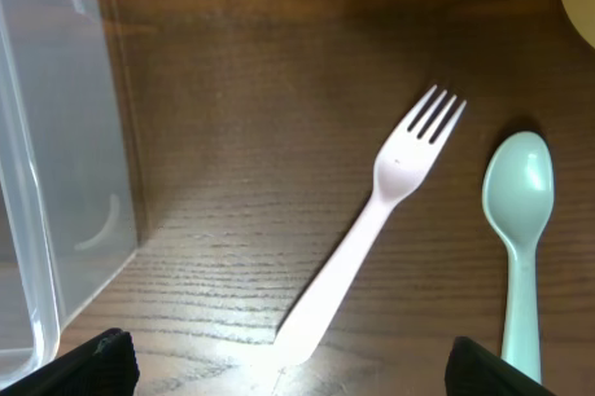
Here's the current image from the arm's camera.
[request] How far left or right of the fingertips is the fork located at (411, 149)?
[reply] Right by 0.060 metres
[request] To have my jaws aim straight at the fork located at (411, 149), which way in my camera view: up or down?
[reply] Up
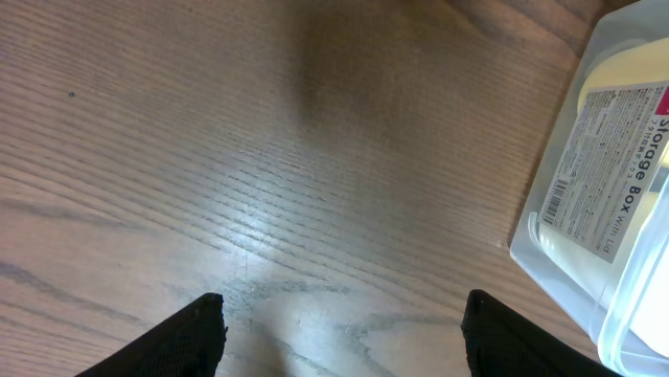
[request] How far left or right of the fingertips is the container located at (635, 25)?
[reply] Right by 0.175 metres
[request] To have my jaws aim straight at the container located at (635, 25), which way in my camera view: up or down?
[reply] Up
